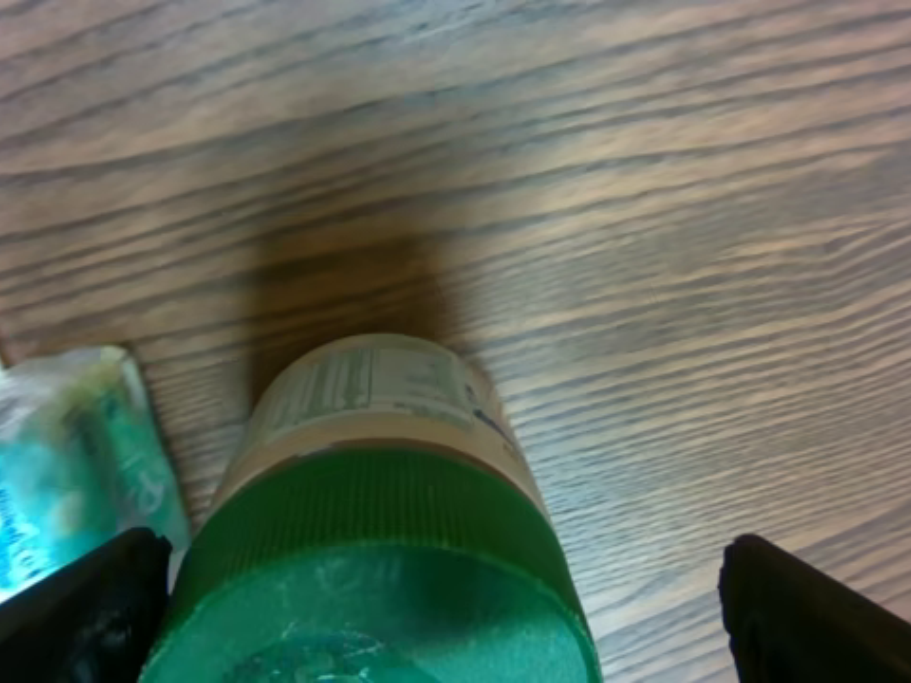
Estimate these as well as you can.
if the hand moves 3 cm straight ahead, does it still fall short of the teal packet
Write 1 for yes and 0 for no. 0
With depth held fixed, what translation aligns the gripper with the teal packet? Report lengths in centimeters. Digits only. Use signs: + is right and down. [-7.4, -0.6]
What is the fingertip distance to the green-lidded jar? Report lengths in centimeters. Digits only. 2.2
